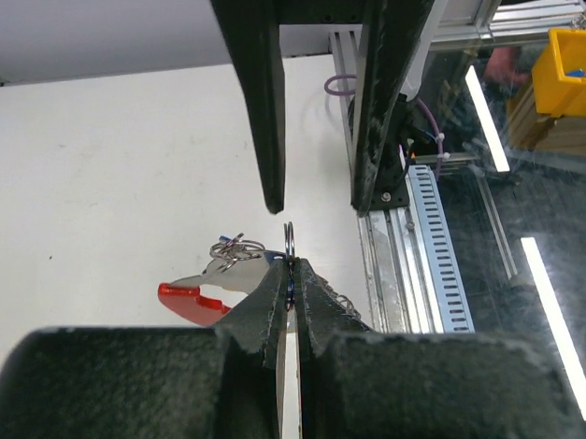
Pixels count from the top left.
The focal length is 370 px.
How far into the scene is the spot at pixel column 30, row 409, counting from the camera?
It's roughly 30 mm from the lens.

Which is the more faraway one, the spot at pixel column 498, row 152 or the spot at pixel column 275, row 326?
It would be the spot at pixel column 498, row 152.

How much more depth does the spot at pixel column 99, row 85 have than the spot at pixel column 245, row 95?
The spot at pixel column 99, row 85 is farther by 601 mm.

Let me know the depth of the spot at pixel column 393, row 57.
It's roughly 98 mm from the lens.

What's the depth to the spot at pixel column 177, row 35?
It's roughly 700 mm from the lens.

